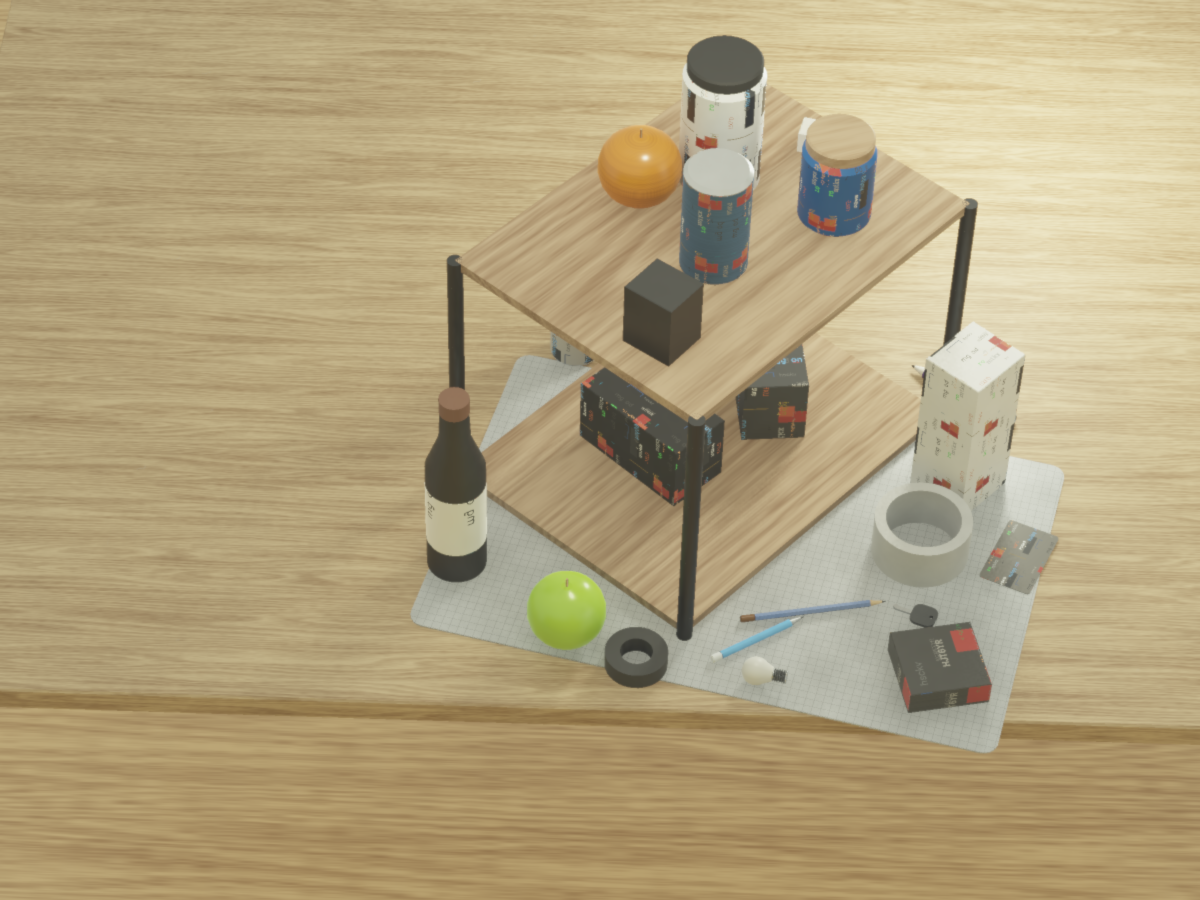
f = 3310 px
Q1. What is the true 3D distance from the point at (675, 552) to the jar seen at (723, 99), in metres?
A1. Roughly 0.47 m.

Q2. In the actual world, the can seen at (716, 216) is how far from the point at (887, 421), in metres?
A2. Roughly 0.45 m.

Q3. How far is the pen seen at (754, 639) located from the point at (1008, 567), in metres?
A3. Roughly 0.28 m.

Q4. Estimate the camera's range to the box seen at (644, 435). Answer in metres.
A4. Roughly 3.32 m.

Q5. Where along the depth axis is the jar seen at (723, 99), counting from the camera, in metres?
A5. Roughly 3.13 m.

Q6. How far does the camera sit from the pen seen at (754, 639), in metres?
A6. Roughly 3.24 m.

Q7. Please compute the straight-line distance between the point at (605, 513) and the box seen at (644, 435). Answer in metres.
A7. Roughly 0.09 m.

